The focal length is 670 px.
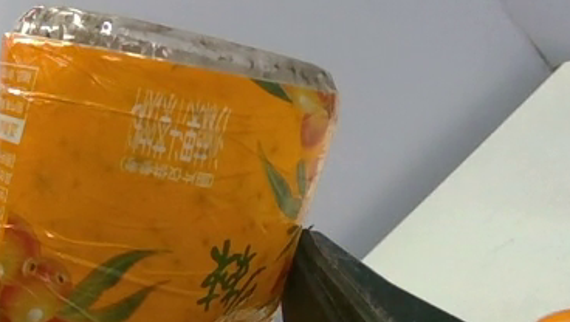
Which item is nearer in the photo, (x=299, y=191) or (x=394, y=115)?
(x=299, y=191)

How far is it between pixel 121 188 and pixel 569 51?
935 mm

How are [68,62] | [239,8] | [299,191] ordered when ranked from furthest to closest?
[239,8], [299,191], [68,62]

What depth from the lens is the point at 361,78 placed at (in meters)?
0.89

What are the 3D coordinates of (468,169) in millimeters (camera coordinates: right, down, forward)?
(217, 10, 867)

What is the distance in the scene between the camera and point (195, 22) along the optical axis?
0.81 meters

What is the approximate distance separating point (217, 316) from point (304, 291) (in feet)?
0.07

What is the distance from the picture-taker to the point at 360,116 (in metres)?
0.89

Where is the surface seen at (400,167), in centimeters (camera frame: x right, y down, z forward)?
(14.4, 0.9, 91.1)

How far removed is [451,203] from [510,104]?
222 millimetres

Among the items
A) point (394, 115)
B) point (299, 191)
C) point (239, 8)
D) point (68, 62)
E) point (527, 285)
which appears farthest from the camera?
point (394, 115)

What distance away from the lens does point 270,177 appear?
107mm

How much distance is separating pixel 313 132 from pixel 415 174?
0.82 metres

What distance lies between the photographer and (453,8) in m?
0.93

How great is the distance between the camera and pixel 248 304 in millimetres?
116

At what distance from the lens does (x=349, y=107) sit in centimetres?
88.3

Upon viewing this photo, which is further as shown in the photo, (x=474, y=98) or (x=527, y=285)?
(x=474, y=98)

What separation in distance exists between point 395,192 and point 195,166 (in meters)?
0.82

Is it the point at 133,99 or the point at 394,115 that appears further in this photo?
the point at 394,115

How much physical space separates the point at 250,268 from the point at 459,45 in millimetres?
874

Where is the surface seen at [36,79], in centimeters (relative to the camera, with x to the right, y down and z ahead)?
(-3.6, -1.2, 9.4)

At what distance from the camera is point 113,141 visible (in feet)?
0.32

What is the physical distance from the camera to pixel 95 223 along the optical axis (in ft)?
0.33
